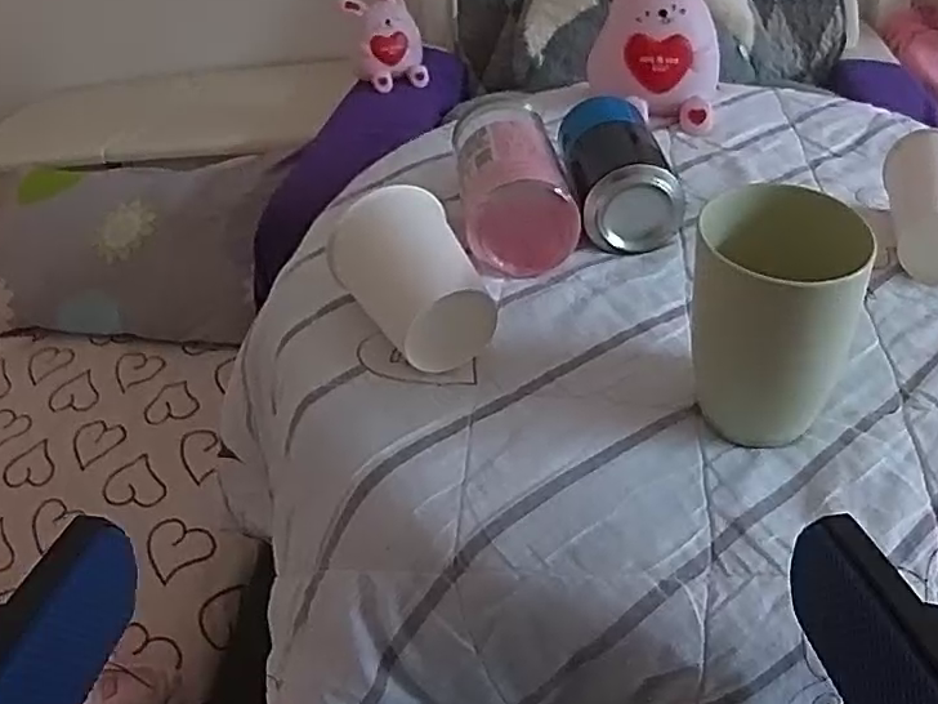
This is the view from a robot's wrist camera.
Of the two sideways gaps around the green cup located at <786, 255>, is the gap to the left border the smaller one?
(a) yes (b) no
b
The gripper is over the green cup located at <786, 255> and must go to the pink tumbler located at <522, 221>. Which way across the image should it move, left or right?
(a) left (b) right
a
